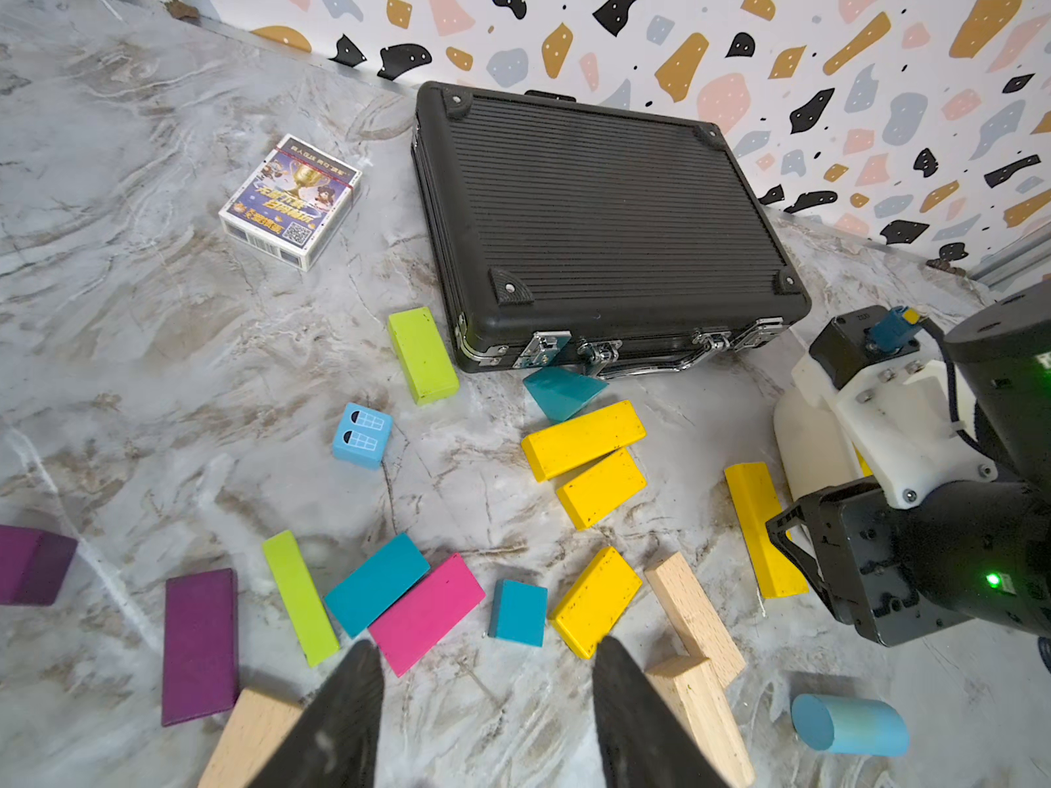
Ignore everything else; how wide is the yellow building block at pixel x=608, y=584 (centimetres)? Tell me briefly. 3.3 centimetres, roughly.
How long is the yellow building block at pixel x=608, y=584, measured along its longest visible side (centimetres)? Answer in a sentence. It comes to about 6.0 centimetres.
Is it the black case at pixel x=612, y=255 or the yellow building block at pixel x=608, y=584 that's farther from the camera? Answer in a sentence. The black case lies farther out.
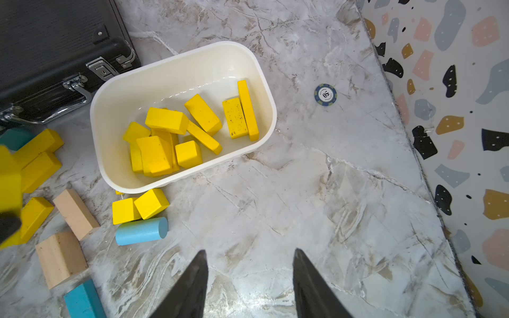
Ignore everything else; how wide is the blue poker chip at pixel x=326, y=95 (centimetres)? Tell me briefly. 4.0 centimetres, roughly.
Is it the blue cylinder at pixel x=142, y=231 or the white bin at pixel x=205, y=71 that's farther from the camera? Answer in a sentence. The white bin lies farther out.
